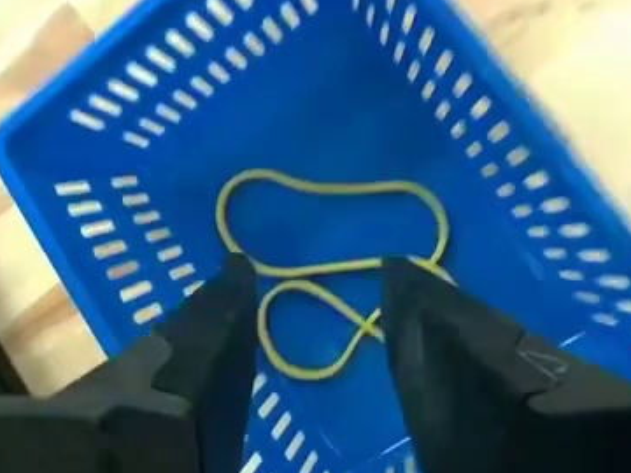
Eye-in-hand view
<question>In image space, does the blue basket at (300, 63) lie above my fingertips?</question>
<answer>Yes</answer>
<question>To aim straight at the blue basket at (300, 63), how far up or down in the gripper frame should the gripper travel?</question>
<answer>Up: 28 millimetres</answer>
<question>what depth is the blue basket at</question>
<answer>About 182 millimetres</answer>
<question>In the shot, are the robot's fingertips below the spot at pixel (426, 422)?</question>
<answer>No</answer>
